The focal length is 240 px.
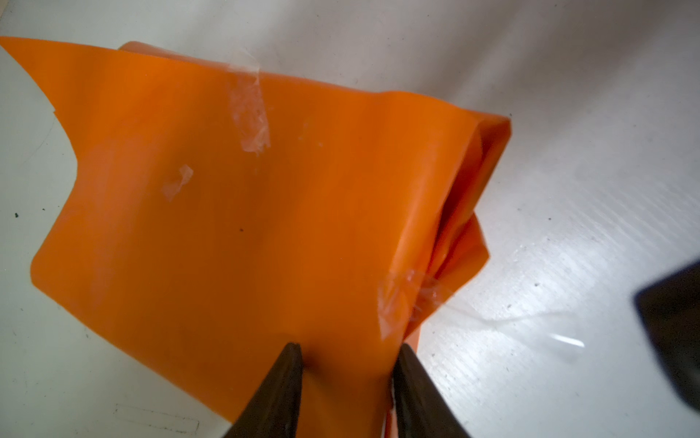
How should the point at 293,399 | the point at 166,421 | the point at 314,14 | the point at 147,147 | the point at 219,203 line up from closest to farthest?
the point at 293,399 < the point at 219,203 < the point at 147,147 < the point at 314,14 < the point at 166,421

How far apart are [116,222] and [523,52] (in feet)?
0.84

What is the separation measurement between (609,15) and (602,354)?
17.4 cm

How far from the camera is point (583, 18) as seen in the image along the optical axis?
0.14 meters

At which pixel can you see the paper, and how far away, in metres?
(227, 208), 0.115 metres

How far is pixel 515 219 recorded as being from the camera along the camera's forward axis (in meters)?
0.14

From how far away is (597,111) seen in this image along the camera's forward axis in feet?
0.44

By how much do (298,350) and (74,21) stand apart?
1.210ft

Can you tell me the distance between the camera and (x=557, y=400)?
0.14 m

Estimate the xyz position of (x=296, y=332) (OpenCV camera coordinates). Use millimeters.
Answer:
(-20, 41, 95)

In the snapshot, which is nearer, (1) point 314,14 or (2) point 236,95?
(2) point 236,95

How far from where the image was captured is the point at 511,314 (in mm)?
144

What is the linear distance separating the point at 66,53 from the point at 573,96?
0.33m

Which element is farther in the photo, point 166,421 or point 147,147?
point 166,421

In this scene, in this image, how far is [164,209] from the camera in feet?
0.42

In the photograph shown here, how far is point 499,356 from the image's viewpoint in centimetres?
14.5

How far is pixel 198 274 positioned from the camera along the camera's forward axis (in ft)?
0.38

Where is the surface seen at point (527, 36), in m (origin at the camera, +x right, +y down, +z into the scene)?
(0.106, -0.101, 0.143)
